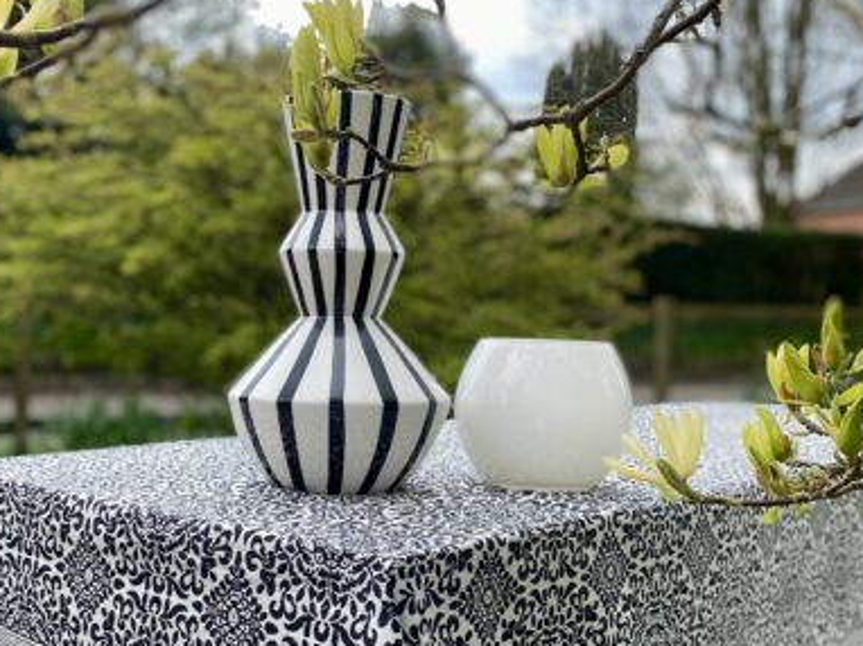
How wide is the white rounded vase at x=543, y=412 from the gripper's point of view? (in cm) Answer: Looks like 15.0 centimetres.
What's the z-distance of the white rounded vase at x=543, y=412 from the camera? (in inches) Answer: The depth is 54.1 inches.
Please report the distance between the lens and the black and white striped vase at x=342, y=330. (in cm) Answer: About 137.7 centimetres.
